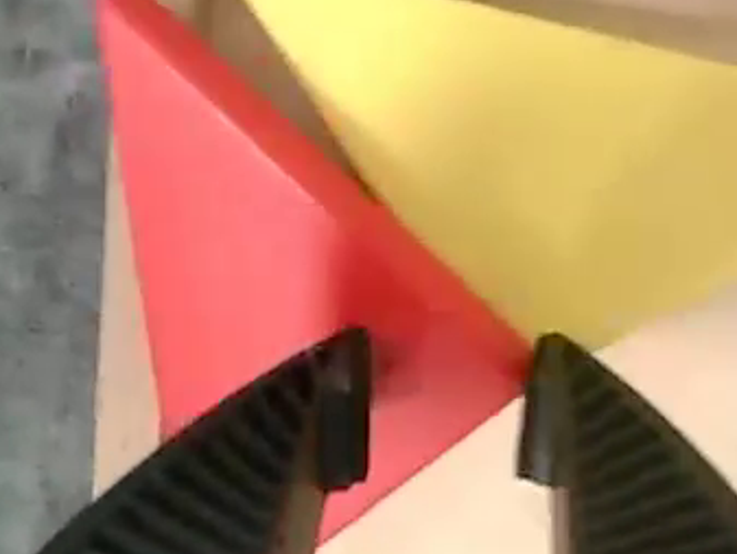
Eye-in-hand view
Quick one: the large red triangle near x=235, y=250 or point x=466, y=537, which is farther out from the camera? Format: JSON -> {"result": "point x=466, y=537"}
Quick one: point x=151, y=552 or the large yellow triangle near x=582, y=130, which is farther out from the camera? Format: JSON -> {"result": "large yellow triangle near x=582, y=130"}
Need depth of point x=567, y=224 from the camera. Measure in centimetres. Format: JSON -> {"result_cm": 11.9}
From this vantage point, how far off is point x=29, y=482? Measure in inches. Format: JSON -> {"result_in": 6.2}
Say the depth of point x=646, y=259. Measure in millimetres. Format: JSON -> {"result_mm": 119}
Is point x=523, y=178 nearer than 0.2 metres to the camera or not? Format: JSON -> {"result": true}
